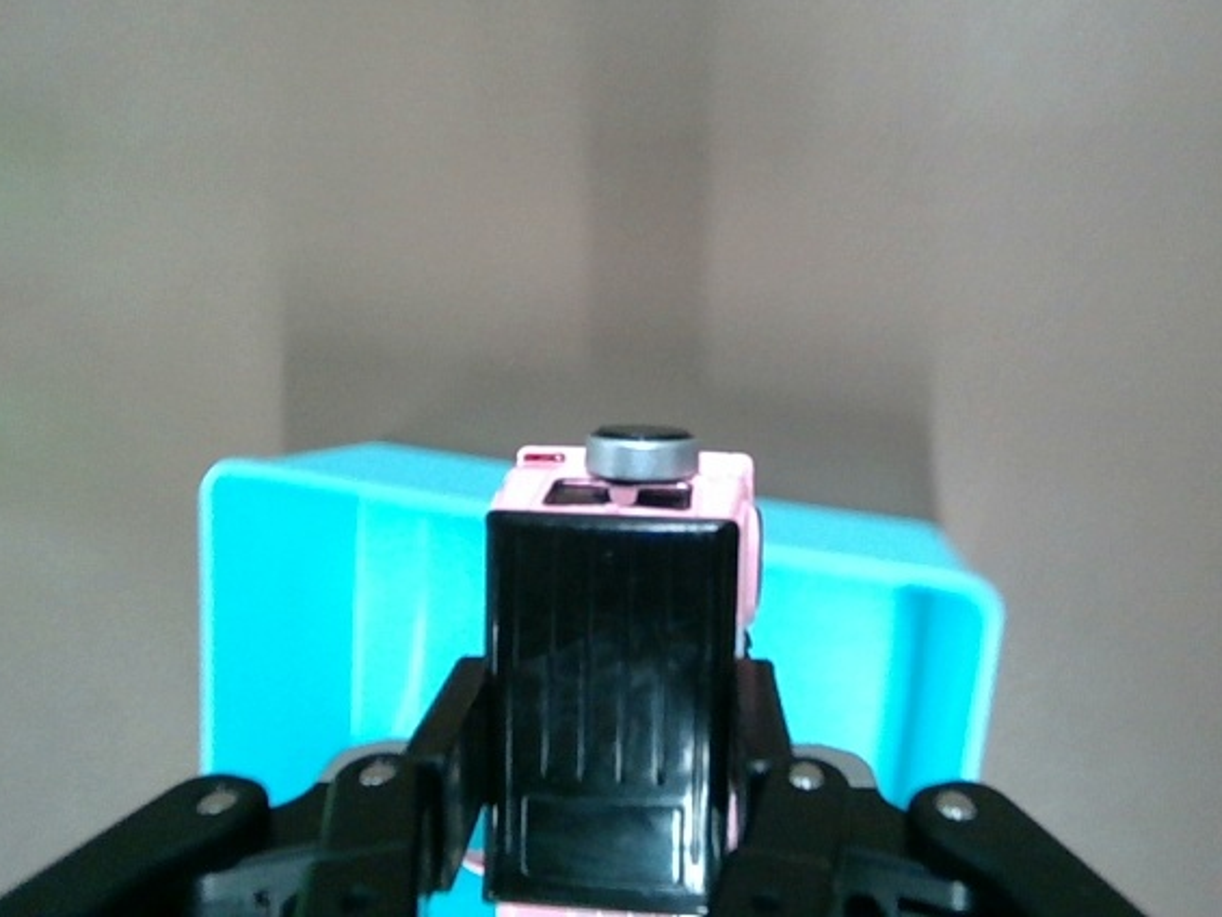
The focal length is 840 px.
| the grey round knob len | 2 cm. |
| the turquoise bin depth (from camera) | 44 cm. |
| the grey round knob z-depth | 16 cm. |
